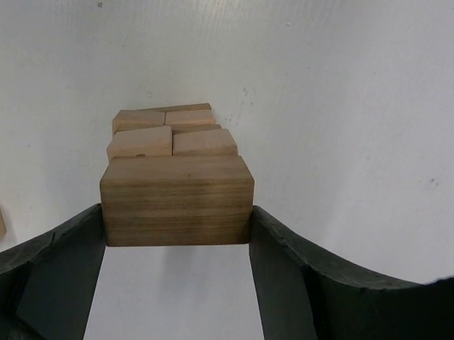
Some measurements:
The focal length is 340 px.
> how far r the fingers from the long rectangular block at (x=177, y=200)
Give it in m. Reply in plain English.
Distance from the claw tips to the long rectangular block at (x=177, y=200) is estimated at 0.019 m.
